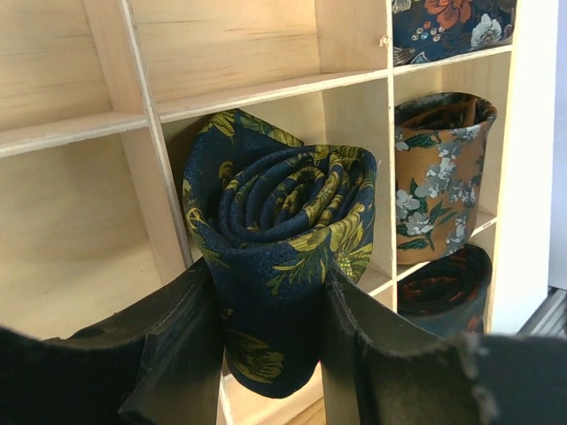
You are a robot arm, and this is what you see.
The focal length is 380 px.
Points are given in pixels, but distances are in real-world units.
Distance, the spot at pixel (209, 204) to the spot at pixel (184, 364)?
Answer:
About 5.6 centimeters.
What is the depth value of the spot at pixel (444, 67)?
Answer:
Roughly 26.1 centimeters from the viewpoint.
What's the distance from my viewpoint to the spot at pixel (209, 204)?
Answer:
Looks like 12.9 centimeters.
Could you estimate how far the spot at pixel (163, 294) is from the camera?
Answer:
The spot at pixel (163, 294) sits about 9.9 centimeters away.
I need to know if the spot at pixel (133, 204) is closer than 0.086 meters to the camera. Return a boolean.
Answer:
false
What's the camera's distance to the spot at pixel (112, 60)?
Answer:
Approximately 13.2 centimeters.
